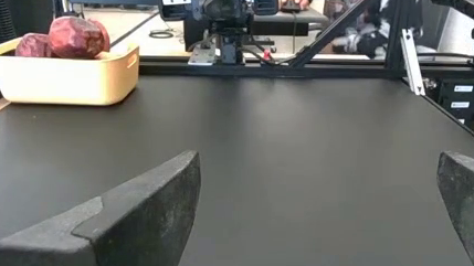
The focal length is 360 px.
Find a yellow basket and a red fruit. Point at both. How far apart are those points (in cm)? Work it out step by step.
Yellow basket: at (37, 80), depth ≈ 53.0 cm
Red fruit: at (34, 45), depth ≈ 52.3 cm
Offset across the image ≈ 5.0 cm
Depth offset = 53.0 − 52.3 = 0.7 cm
Straight-line distance = √(offset across the image² + depth offset²) = √(5.0² + 0.7²) = 5.0 cm
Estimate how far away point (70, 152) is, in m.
0.44
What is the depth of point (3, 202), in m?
0.35
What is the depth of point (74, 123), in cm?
51.3
